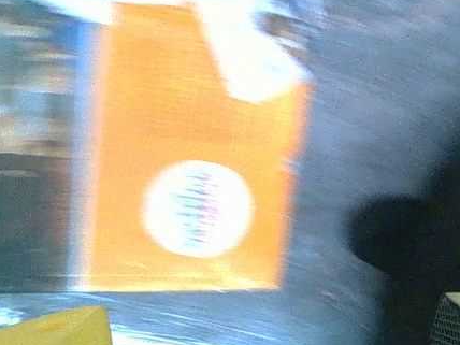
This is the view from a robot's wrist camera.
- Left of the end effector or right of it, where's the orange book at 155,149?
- Left
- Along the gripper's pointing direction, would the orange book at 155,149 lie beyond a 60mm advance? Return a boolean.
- True
